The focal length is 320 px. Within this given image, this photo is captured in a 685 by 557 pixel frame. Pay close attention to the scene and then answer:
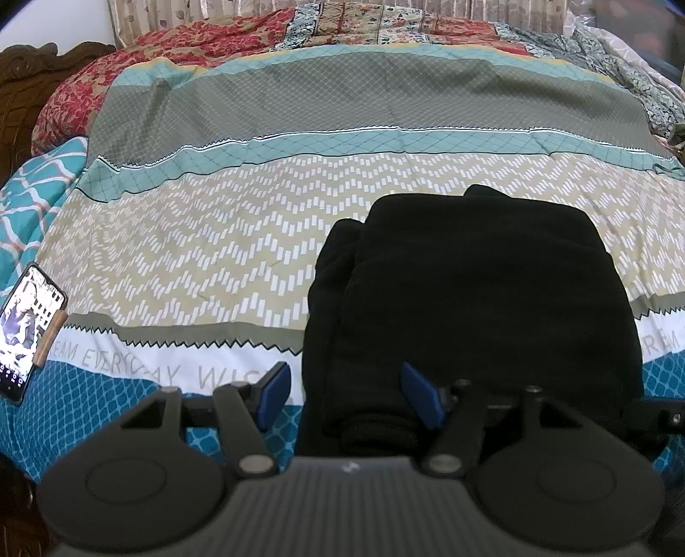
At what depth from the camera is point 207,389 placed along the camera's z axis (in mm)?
206

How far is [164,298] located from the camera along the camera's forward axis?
26.6 cm

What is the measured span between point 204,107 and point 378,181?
0.435 meters

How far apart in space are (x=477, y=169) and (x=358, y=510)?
0.418 meters

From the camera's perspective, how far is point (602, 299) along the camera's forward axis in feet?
0.564

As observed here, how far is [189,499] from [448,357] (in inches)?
5.48

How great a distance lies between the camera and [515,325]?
6.45 inches

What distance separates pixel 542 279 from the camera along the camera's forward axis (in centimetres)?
18.1

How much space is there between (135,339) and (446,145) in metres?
0.465

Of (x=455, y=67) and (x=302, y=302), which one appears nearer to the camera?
(x=302, y=302)

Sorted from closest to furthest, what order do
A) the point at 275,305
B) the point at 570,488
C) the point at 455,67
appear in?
1. the point at 570,488
2. the point at 275,305
3. the point at 455,67

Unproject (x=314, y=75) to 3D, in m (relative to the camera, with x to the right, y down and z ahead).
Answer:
(-0.074, -0.436, 0.527)

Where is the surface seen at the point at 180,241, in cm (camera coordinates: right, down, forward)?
(-19.3, -5.9, 32.0)

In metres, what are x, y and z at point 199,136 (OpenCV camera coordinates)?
(-0.281, -0.290, 0.491)

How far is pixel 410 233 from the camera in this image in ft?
0.710

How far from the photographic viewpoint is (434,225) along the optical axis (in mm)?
218

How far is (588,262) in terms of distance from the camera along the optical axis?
194mm

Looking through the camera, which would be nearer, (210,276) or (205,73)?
(210,276)

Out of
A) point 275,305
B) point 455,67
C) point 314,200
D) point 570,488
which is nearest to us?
point 570,488

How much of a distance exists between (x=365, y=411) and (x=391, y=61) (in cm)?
63.8

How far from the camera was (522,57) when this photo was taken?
20.29 inches

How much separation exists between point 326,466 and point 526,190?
15.40 inches

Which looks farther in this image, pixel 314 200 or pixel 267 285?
pixel 314 200
